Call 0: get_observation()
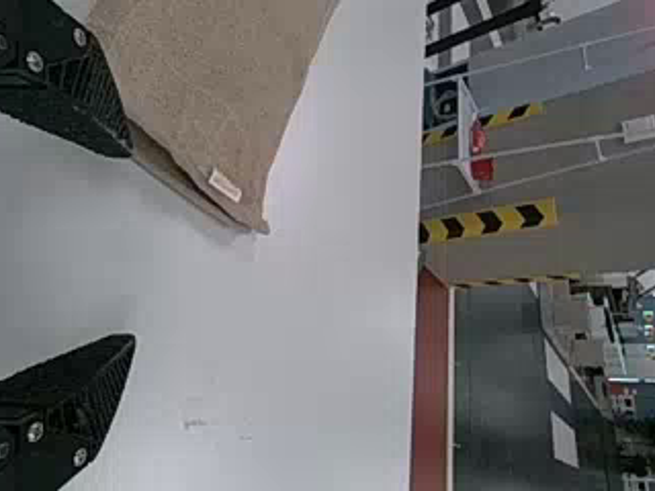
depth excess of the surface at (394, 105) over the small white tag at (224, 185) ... 31 cm
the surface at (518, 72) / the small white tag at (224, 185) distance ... 266 cm
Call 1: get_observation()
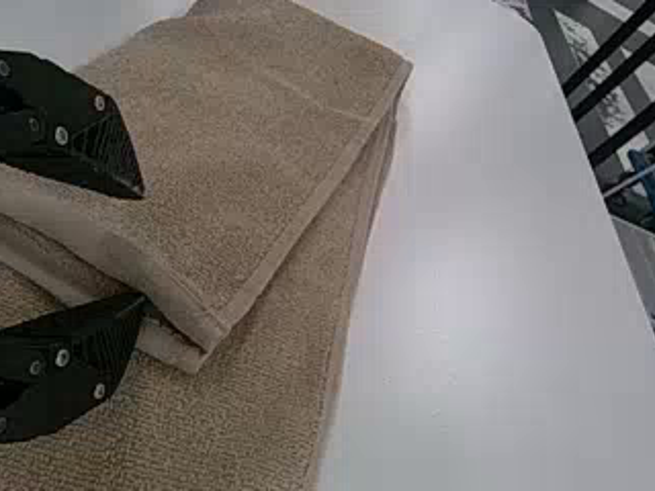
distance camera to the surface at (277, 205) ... 25 cm
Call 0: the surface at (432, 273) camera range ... 296 cm
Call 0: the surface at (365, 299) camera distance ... 47 cm
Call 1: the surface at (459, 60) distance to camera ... 50 cm
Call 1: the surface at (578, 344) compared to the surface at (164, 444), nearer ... the surface at (164, 444)
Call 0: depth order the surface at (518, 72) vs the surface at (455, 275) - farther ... the surface at (455, 275)
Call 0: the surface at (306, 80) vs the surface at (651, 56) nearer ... the surface at (306, 80)
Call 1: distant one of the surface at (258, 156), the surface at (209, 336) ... the surface at (258, 156)
